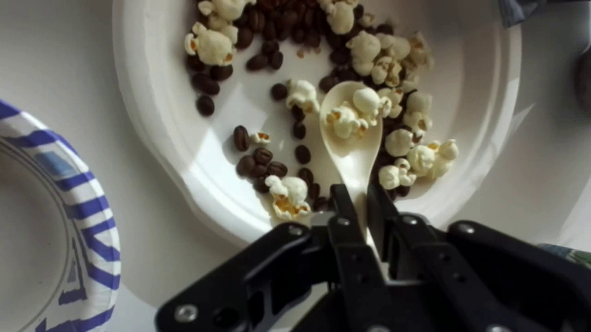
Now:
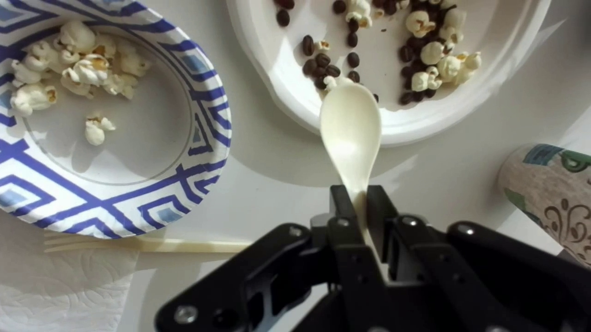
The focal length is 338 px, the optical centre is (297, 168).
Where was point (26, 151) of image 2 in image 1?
out of view
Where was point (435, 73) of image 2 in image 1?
[406, 165]
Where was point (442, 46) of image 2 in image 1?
[410, 133]
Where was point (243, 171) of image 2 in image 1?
hidden
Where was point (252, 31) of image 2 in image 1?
[157, 120]
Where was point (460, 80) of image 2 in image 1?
[437, 172]
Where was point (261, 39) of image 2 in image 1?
[171, 130]
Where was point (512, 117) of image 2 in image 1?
[504, 214]
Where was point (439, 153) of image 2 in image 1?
hidden
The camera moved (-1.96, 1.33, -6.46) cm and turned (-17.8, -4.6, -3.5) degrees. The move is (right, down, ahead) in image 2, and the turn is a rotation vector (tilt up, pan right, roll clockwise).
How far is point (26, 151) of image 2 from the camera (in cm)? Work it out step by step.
In image 1: out of view, so can't triangulate
Depth ≈ 21.4 cm
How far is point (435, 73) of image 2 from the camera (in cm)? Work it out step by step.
In image 1: (406, 165)
Lens distortion: small
Without the rotation = (406, 165) rotated by (17.8, 4.6, 3.5) degrees = (447, 63)
Parallax in x = 447 - 435 = 12 px
Pixels from centre = 447 - 297 = 150 px
Depth = (focal length × move right - pixels from centre × move ahead) / parallax = (338 × (-1.96) - 150 × (-6.46)) / 12 = (-662.48 - (-969)) / 12 = 306.52 / 12 = 25.5 cm
